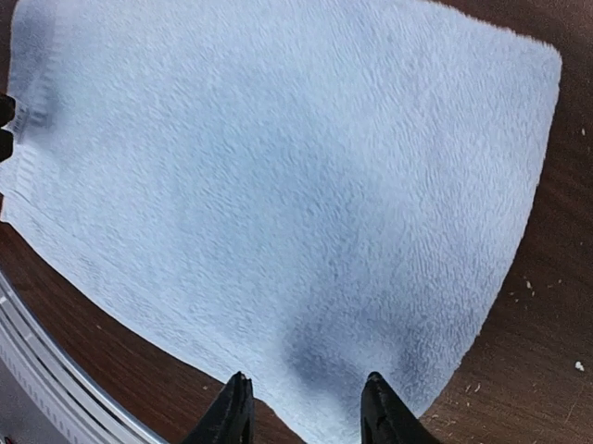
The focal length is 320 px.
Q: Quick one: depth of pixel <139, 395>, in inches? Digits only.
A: 6.6
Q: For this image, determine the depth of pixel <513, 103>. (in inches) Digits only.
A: 4.2
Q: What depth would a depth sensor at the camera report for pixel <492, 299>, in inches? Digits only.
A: 4.5
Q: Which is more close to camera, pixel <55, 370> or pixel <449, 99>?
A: pixel <449, 99>
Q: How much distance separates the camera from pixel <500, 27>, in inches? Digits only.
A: 4.1
